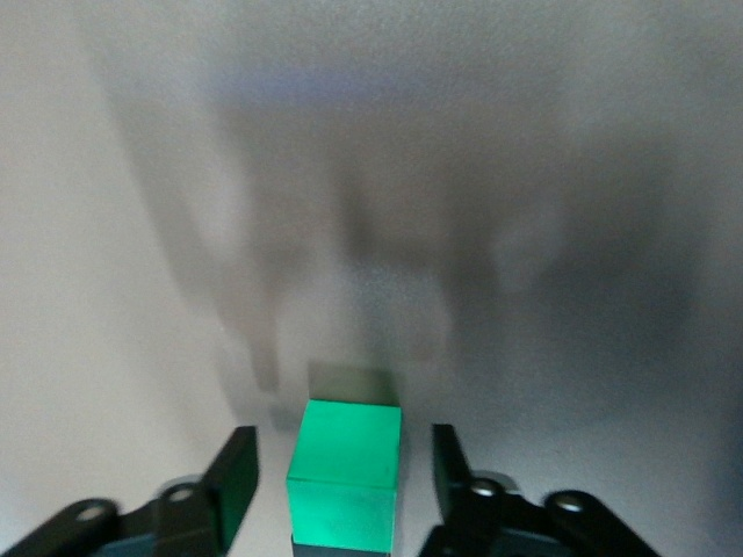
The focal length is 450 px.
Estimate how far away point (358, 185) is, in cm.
12.5
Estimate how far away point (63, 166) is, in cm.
13.2
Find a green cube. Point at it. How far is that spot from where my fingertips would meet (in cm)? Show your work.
Where the fingertips would meet: pixel (344, 443), depth: about 16.4 cm
Green cube: pixel (341, 478), depth: about 13.7 cm
Forward = object depth - fingertip depth = 13.7 - 16.4 = -2.7 cm
Right of the fingertips: about 0.1 cm
Down from the fingertips: about 0.1 cm
Straight-line distance = sqrt(forward^2 + right^2 + down^2) = sqrt((-2.7)^2 + 0.1^2 + 0.1^2) = 2.7 cm
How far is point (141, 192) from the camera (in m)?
0.133
